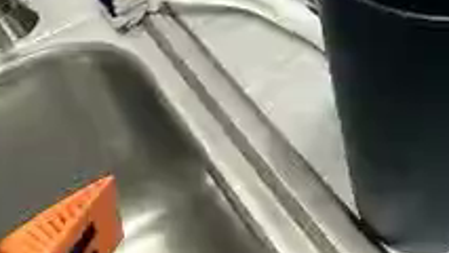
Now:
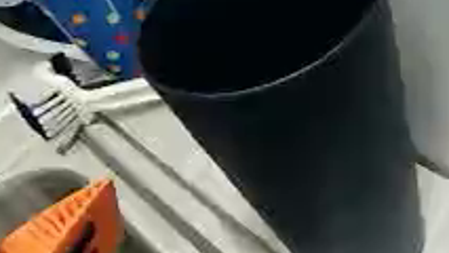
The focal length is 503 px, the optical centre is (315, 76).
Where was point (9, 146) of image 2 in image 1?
[71, 11]
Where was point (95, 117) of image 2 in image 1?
[162, 6]
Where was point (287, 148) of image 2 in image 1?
[445, 87]
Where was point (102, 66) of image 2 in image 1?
out of view
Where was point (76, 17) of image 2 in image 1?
out of view
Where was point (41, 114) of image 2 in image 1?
out of view
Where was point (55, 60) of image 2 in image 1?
out of view
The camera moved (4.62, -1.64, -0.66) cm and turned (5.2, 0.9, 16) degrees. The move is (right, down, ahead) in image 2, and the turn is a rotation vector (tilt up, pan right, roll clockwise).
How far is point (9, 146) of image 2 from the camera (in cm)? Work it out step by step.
Same point in image 1: (71, 11)
Lens distortion: small
Without the rotation = (71, 11) rotated by (-5.2, -0.9, -16) degrees = (59, 127)
Disparity in x = 59 - 9 = 50 px
Pixels from centre = 59 - 315 = -256 px
Depth = (focal length * move right - pixels from centre * move ahead) / disparity = (503 * 4.62 - (-256) * (-0.66)) / 50 = (2323.86 - 168.96) / 50 = 2154.9 / 50 = 43.1 cm
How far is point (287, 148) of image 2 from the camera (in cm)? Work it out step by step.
Same point in image 1: (445, 87)
Lens distortion: small
Without the rotation = (445, 87) rotated by (-5.2, -0.9, -16) degrees = (441, 97)
Disparity in x = 441 - 287 = 154 px
Pixels from centre = 441 - 315 = 126 px
Depth = (focal length * move right - pixels from centre * move ahead) / disparity = (503 * 4.62 - 126 * (-0.66)) / 154 = (2323.86 - (-83.16)) / 154 = 2407.02 / 154 = 15.6 cm
